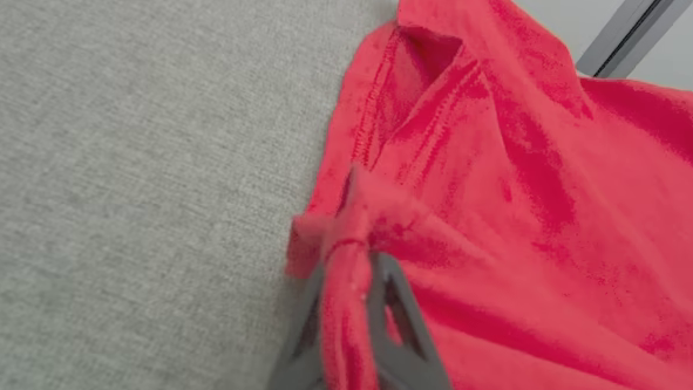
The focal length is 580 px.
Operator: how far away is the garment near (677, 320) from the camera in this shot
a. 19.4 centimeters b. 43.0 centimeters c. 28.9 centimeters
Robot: a
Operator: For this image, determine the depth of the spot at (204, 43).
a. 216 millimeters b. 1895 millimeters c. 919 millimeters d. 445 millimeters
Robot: a
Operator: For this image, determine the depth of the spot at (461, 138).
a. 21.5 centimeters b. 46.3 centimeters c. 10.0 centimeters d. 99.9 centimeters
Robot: a
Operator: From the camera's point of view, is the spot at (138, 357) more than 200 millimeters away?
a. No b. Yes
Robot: a
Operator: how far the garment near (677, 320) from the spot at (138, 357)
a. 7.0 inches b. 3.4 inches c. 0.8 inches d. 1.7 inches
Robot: a
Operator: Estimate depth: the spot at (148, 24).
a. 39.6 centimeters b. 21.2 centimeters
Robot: b
